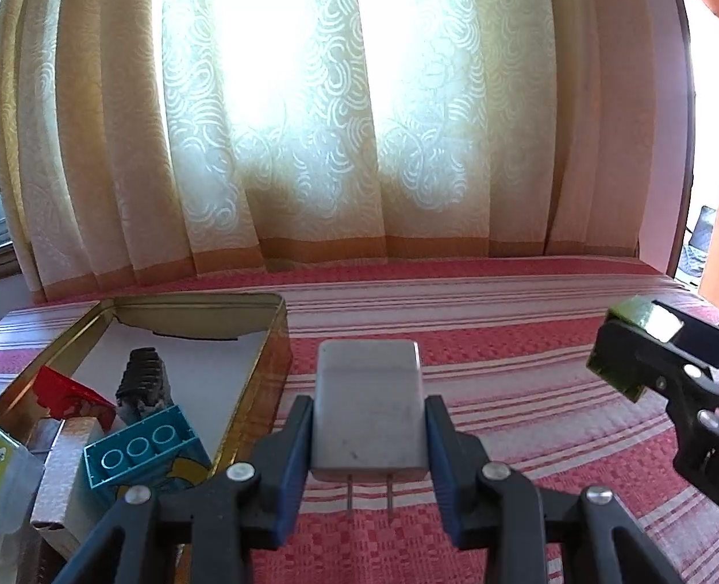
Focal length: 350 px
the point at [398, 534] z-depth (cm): 14.1
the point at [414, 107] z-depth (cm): 38.6
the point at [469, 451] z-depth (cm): 8.2
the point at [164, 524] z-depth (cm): 5.9
